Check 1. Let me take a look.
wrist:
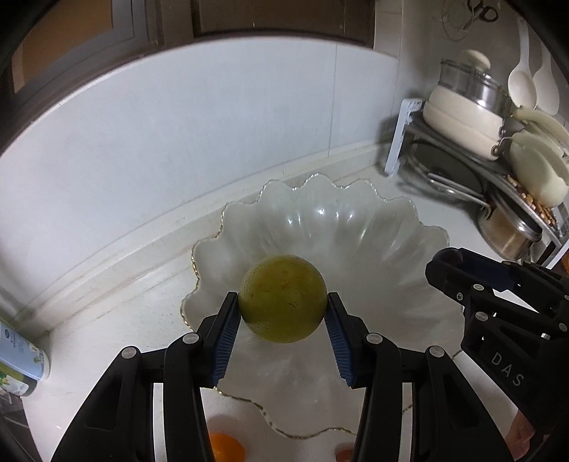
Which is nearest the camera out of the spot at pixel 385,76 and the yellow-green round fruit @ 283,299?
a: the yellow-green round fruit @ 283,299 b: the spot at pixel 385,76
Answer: a
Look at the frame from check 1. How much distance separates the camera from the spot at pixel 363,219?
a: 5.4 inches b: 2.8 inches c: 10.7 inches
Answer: c
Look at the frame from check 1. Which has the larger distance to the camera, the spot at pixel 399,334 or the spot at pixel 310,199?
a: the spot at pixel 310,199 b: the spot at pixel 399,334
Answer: a
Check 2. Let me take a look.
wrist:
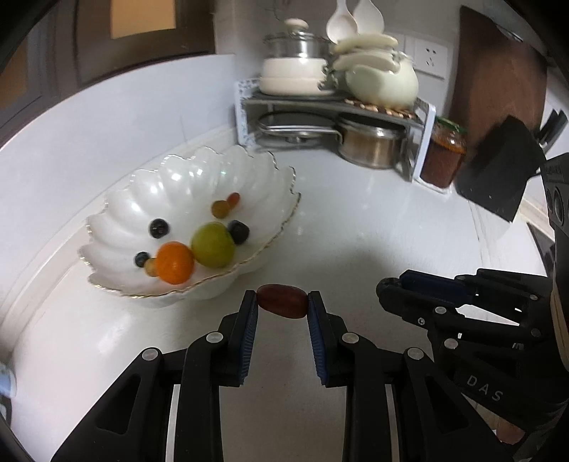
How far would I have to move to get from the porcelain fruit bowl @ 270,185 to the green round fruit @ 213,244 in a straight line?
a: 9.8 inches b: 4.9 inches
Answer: b
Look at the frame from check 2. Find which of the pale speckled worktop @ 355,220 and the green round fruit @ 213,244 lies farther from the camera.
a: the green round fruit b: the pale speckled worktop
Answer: b
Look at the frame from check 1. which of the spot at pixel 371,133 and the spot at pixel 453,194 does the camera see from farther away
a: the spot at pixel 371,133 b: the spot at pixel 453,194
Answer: a
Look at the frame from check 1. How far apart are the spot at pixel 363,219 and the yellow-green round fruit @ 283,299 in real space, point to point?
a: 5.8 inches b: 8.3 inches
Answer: b
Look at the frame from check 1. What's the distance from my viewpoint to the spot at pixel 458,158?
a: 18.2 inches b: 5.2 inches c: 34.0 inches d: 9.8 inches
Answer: d
